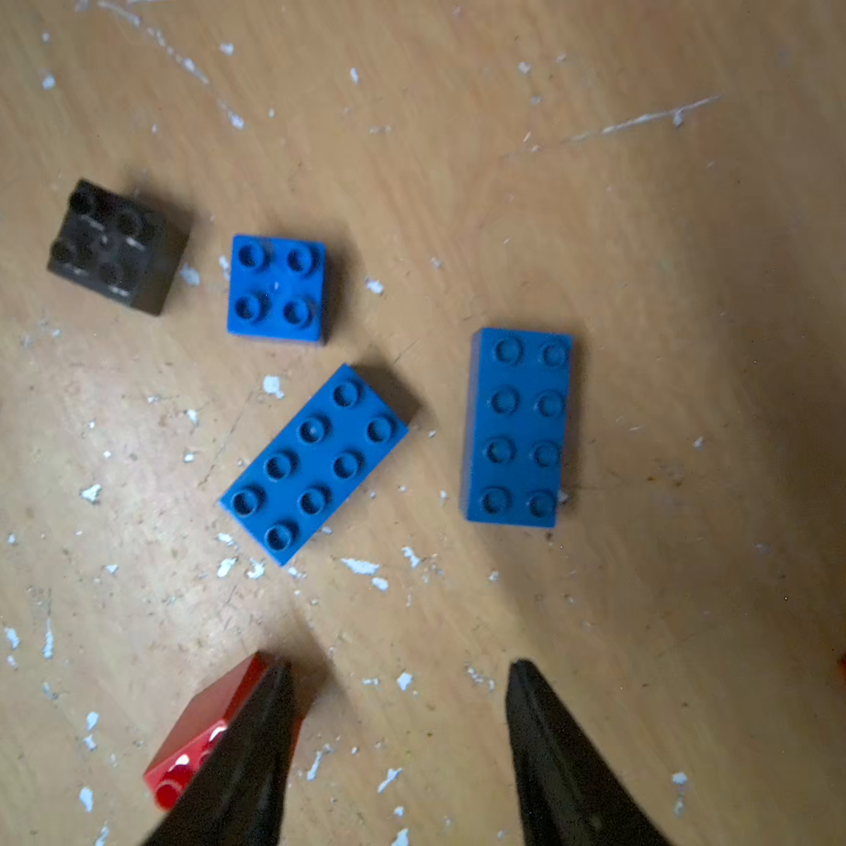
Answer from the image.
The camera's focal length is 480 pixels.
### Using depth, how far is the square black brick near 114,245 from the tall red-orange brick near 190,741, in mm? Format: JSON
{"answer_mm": 151}

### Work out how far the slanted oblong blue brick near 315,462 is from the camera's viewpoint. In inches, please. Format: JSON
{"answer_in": 6.4}

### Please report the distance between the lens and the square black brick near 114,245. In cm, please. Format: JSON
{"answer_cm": 15.9}

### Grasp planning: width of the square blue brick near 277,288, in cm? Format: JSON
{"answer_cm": 3.3}

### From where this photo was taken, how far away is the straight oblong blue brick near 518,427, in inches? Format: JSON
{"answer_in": 6.4}

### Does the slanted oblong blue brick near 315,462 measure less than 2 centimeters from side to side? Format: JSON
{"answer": false}

